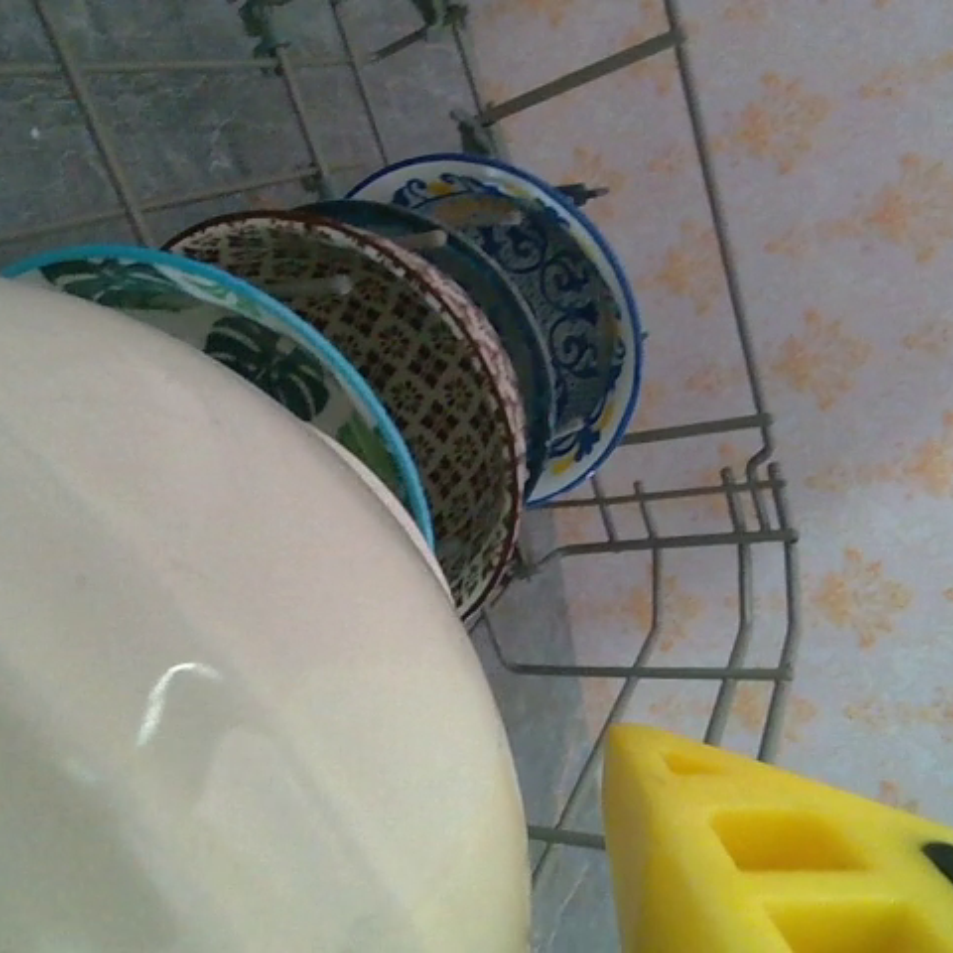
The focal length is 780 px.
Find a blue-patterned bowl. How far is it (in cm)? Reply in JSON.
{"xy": [566, 269], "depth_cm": 25.1}
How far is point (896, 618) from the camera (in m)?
0.449
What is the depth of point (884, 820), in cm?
6.8
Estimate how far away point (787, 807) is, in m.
0.070
